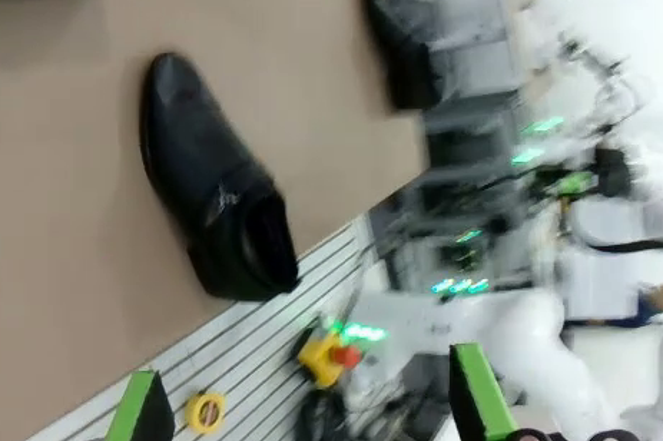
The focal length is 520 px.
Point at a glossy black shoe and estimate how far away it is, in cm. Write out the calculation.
Position in the image: (224, 199)
Endpoints: (152, 62), (270, 296)
Apparent size = sqrt((270 - 152)^2 + (296 - 62)^2) = 262 px
True size: about 26.1 cm
Distance = focal length * true size / apparent size = 520 * 26.1 / 262 = 51.8 cm
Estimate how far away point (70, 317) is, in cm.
42.0
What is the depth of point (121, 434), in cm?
11.3
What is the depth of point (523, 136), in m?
2.580
